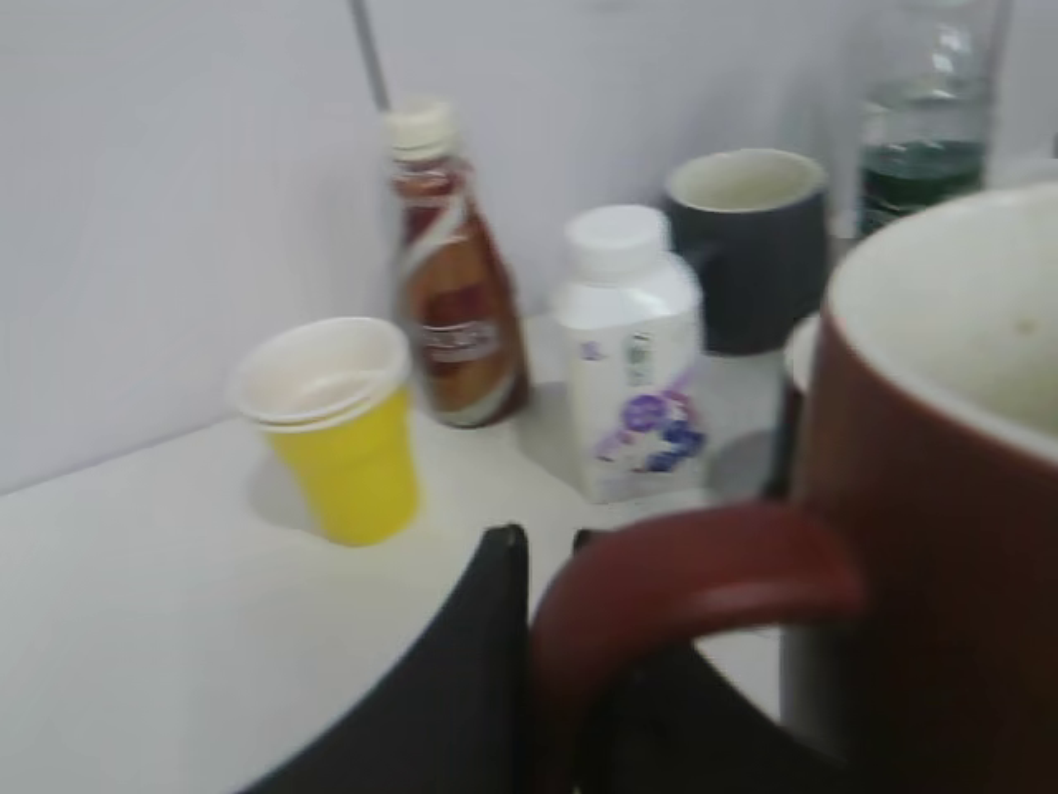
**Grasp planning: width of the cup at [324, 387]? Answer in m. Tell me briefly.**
The cup at [324, 387] is roughly 0.058 metres across.

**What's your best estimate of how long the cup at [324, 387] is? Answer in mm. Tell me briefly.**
From one end to the other, the cup at [324, 387] is roughly 96 millimetres.

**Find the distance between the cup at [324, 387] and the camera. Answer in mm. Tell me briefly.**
The camera is separated from the cup at [324, 387] by 369 millimetres.

